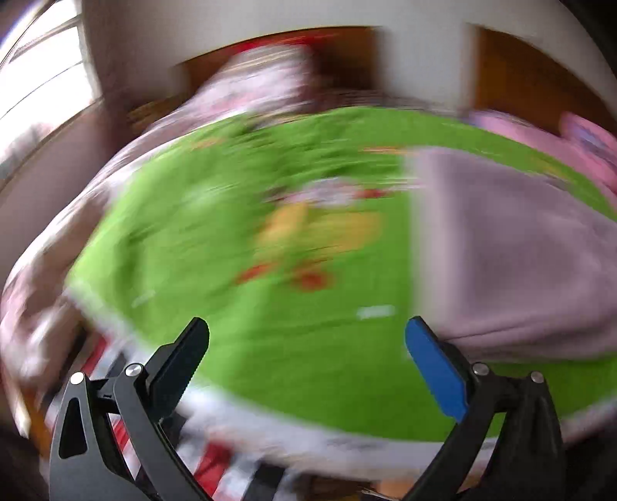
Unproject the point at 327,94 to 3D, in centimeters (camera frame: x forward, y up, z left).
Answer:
(111.5, 88.7, -11.4)

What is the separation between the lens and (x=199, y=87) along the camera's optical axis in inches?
54.23

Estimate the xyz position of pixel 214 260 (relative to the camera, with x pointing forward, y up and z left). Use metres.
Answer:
(0.209, -0.007, 0.086)

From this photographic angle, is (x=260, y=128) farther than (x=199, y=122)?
No

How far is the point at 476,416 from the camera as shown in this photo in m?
0.041

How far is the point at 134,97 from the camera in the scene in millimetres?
1272

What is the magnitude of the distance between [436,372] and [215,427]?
0.139 m

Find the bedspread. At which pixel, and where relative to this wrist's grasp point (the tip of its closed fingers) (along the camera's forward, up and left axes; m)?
(216, 231), offset (0.099, 0.058, 0.092)

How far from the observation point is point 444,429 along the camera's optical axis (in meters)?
0.100

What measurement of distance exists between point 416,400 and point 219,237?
0.710 feet

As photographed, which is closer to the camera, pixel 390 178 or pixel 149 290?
pixel 149 290

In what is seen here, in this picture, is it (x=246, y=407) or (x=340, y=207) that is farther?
(x=340, y=207)

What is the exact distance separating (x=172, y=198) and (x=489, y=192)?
0.350 meters

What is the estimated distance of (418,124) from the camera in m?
0.377

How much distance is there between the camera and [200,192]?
0.882ft

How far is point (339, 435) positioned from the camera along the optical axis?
0.111 meters

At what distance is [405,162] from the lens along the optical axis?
0.882 ft

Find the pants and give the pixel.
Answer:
(508, 246)

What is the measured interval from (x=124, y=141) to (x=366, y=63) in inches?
69.51
